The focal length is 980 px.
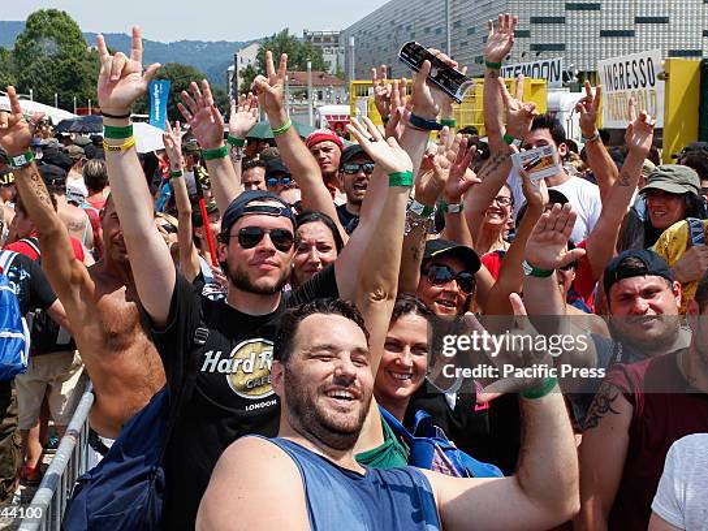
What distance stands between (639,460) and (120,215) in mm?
1980

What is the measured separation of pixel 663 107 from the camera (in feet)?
33.3

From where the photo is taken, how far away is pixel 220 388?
11.3ft

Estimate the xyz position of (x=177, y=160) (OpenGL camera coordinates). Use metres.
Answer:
(-1.09, 0.65, -6.05)

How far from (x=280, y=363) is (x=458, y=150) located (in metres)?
2.51

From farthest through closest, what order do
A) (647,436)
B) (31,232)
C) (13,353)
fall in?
(31,232)
(13,353)
(647,436)

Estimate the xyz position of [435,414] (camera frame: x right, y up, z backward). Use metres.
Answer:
(0.31, -0.57, -3.73)

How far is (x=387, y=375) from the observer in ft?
12.0

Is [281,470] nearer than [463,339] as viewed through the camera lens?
Yes

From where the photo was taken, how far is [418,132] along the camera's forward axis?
160 inches

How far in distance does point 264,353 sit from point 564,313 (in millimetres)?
1111

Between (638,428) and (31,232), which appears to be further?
(31,232)

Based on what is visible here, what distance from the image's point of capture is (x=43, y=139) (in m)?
20.0

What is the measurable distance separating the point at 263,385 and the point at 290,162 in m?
2.17

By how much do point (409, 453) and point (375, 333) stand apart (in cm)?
44

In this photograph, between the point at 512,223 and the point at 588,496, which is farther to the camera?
the point at 512,223

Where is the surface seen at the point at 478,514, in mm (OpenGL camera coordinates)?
(372, -746, -2929)

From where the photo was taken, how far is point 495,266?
5436mm

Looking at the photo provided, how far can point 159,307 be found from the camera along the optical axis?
137 inches

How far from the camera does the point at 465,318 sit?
3994mm

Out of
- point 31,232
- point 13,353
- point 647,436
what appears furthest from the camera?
point 31,232

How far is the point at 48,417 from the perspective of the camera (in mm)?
7816

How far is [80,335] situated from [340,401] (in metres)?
1.80
